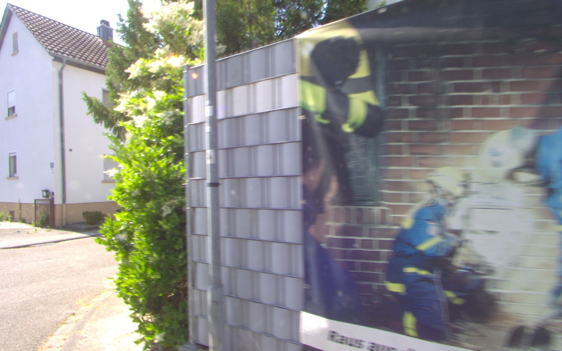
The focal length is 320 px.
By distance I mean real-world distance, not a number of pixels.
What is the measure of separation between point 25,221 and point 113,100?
43.8 ft

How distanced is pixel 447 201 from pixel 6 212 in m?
19.9

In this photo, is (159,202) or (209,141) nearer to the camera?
(209,141)

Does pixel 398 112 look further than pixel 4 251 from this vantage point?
No

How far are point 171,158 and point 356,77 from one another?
2.14 metres

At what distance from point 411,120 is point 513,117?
406 millimetres

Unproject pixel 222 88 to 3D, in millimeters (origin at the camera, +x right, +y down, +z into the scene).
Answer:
(-408, -586, 2293)

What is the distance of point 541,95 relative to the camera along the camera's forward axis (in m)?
1.31

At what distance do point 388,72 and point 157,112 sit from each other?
227cm

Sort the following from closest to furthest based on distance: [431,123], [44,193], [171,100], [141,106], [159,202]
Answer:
[431,123]
[159,202]
[171,100]
[141,106]
[44,193]

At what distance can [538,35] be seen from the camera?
1.35 meters

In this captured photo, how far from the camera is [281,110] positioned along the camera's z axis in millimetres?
2066

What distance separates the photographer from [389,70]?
1588mm

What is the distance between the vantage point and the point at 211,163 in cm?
219

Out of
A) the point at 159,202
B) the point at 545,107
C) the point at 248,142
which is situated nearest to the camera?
the point at 545,107

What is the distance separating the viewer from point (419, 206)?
159 cm

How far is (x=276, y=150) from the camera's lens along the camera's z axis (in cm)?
208

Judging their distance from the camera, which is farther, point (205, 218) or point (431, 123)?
point (205, 218)

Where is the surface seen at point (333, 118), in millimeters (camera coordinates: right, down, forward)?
(293, -304, 1811)

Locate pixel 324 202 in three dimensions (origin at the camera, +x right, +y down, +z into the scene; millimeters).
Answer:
(250, 148, 1843)

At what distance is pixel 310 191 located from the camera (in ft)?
6.15

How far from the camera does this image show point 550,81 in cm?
134

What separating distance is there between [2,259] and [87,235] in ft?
12.1
